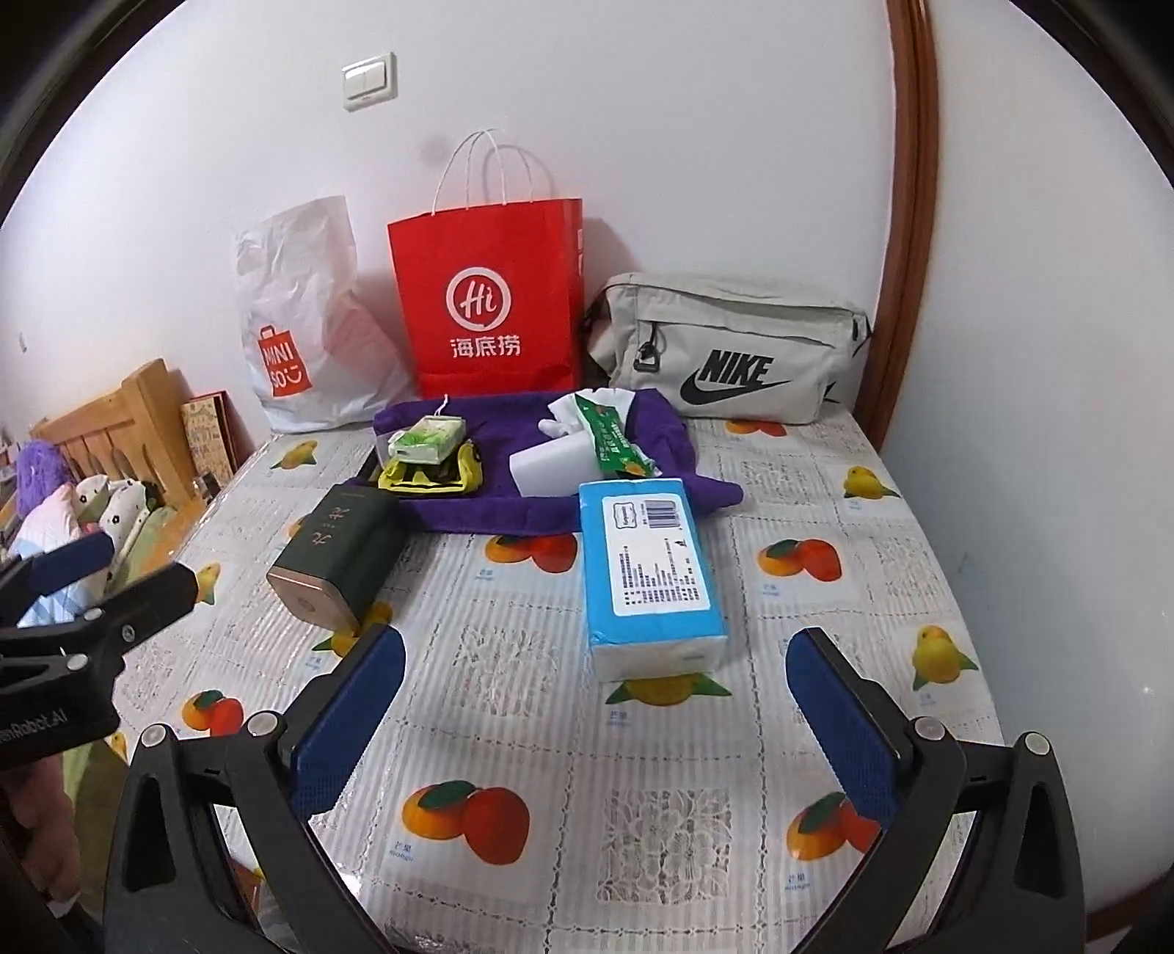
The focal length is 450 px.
Hey, quick one: which is bigger in the real world, the blue box at x=654, y=614 or the white plastic bag at x=323, y=365?
The white plastic bag.
What is the depth of the blue box at x=654, y=614 relative to the white plastic bag at x=323, y=365, as seen from the camera: closer or farther?
Closer.
Image-space vertical direction needed to move the blue box at x=654, y=614 onto the white Nike bag at x=756, y=349: up or down?
Up.
Is the white Nike bag at x=756, y=349 farther from or closer to the camera than the blue box at x=654, y=614? State which.
Farther.
which way should the white plastic bag at x=323, y=365 move sideways to be horizontally centered in the image? one word please.
Right.
The white plastic bag at x=323, y=365 stays where it is. Does the blue box at x=654, y=614 need to be moved left or right to reach it?
Left.
Along the horizontal axis of the image, is the white Nike bag at x=756, y=349 left or right of the white plastic bag at x=323, y=365?
Right.
